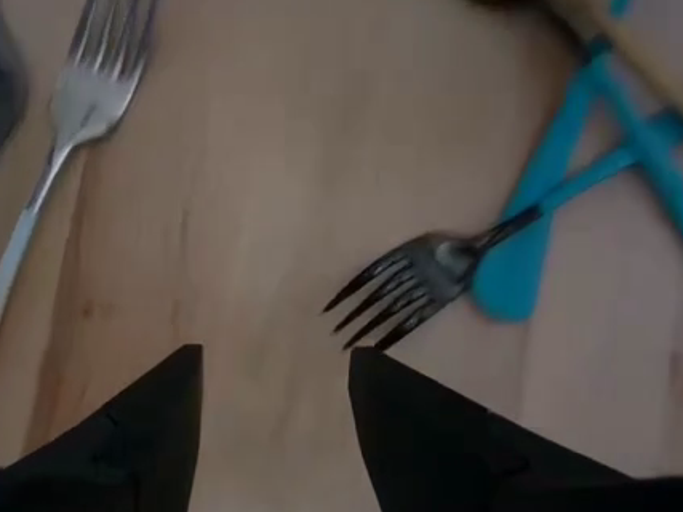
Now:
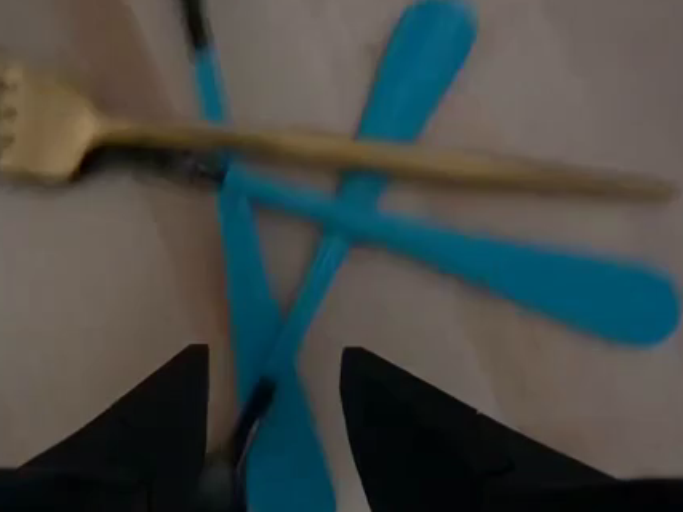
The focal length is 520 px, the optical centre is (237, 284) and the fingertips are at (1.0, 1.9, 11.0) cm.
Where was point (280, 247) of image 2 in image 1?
[590, 135]
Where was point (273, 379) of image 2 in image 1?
[542, 211]
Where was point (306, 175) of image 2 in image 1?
[644, 93]
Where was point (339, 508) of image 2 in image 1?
[534, 312]
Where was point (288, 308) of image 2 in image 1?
[571, 176]
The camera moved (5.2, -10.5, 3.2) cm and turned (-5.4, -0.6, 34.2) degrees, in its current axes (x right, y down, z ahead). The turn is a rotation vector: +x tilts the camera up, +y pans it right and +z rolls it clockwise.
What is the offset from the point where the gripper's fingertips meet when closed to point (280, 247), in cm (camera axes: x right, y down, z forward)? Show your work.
Same point in image 1: (590, 135)
Lens distortion: small
With the camera's turn undone = (590, 135) rotated by (5.4, 0.6, -34.2) degrees = (448, -105)
Disparity in y = -105 − 247 = -352 px
Pixels from centre = -105 − 284 = -389 px
Depth = (focal length × move down − pixels from centre × move ahead) / disparity = (520 × (-10.5) − (-389) × 3.2) / (-352) = (-5460 − (-1244.8)) / (-352) = -4215.2 / (-352) = 12.0 cm
Right of the camera = (x − centre x) × depth / focal length = (280 − 237) × 12.0 / 520 = 1.0 cm
Down from the camera = (y − centre y) × depth / focal length = (247 − 284) × 12.0 / 520 = -0.9 cm
From the fingertips = (right, down, depth) − fingertips = (1.0, -0.9, 12.0) − (1.0, 1.9, 11.0) = (0.0, -2.8, 1.0) cm
Between the fingers? no
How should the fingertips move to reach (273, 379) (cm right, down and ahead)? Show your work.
Same point in image 1: (542, 211)
Lens distortion: small
With the camera's turn undone = (542, 211) rotated by (5.4, 0.6, -34.2) degrees = (447, -6)
Disparity in y = -6 − 379 = -385 px
Pixels from centre = -6 − 284 = -290 px
Depth = (focal length × move down − pixels from centre × move ahead) / disparity = (520 × (-10.5) − (-290) × 3.2) / (-385) = (-5460 − (-928)) / (-385) = -4532 / (-385) = 11.8 cm
Right of the camera = (x − centre x) × depth / focal length = (273 − 237) × 11.8 / 520 = 0.8 cm
Down from the camera = (y − centre y) × depth / focal length = (379 − 284) × 11.8 / 520 = 2.2 cm
From the fingertips = (right, down, depth) − fingertips = (0.8, 2.2, 11.8) − (1.0, 1.9, 11.0) = (-0.2, 0.3, 0.8) cm
Between the fingers? maybe
